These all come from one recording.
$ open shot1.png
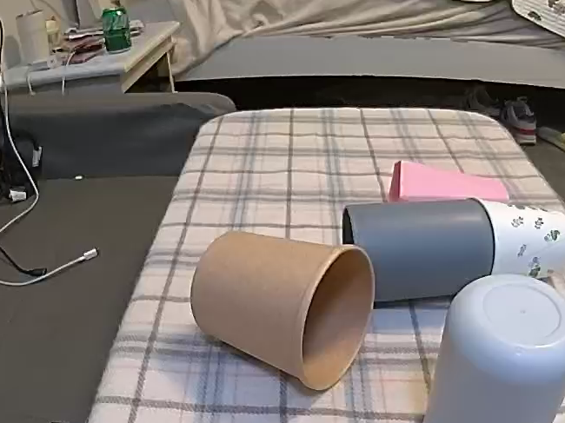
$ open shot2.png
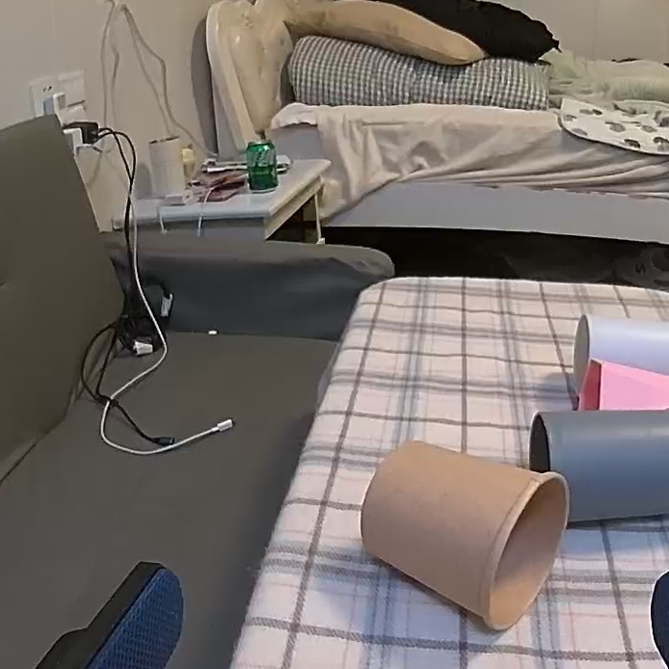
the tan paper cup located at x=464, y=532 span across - 0.075 m
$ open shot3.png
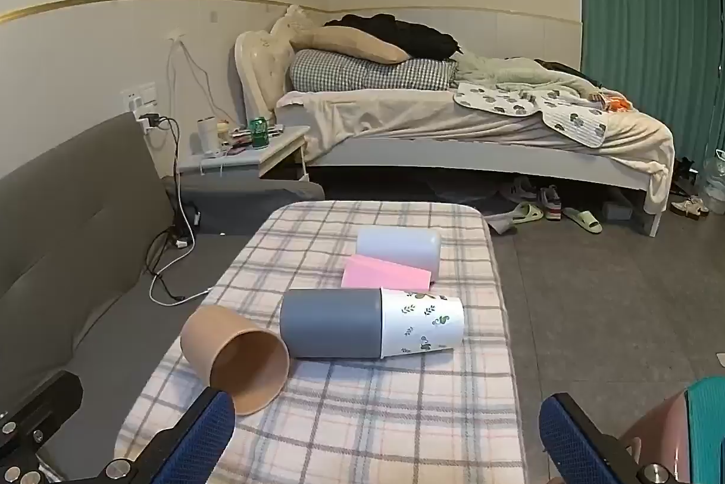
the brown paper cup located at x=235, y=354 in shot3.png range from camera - 0.379 m
